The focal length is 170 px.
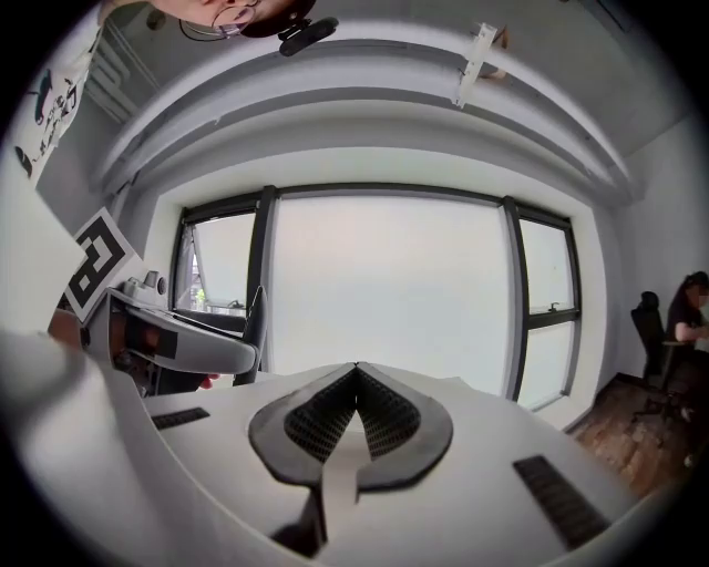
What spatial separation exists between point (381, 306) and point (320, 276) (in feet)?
1.281

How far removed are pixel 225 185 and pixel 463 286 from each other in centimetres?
166.4

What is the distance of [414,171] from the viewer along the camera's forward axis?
0.817m

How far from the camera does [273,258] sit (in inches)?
38.34

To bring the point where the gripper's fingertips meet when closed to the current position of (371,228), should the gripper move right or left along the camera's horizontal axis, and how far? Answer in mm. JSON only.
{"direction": "right", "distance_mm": 94}

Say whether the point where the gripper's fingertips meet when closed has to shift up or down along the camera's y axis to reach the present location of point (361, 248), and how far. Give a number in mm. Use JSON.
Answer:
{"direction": "up", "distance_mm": 256}

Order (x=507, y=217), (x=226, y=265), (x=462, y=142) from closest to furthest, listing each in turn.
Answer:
(x=462, y=142), (x=507, y=217), (x=226, y=265)

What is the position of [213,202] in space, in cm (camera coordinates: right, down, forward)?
(-113.3, -64.1, 100.2)

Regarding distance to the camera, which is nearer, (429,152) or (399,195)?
(429,152)

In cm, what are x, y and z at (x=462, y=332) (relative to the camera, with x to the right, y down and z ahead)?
(63.7, 30.0, 89.6)

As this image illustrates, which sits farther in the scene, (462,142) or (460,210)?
(460,210)

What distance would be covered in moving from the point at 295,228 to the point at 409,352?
3.347 ft

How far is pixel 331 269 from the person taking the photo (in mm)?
962

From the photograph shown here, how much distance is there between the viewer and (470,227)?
95.5 cm

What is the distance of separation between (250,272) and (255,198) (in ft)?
1.724

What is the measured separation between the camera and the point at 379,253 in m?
0.961

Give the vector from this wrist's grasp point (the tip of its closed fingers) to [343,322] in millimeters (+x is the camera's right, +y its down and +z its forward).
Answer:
(-67, 171, 825)

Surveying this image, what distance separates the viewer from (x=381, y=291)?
3.080 ft

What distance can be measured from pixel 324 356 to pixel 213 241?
1243 millimetres

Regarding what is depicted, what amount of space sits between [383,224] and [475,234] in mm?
623

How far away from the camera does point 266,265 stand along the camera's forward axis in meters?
0.935

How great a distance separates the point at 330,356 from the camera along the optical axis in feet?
3.012

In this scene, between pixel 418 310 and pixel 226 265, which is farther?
pixel 226 265

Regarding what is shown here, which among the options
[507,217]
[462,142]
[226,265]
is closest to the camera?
[462,142]

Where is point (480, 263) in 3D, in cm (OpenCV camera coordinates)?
(78.9, -13.0, 93.0)

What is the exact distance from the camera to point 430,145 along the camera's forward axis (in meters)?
0.658

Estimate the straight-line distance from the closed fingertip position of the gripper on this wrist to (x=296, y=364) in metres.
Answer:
0.993
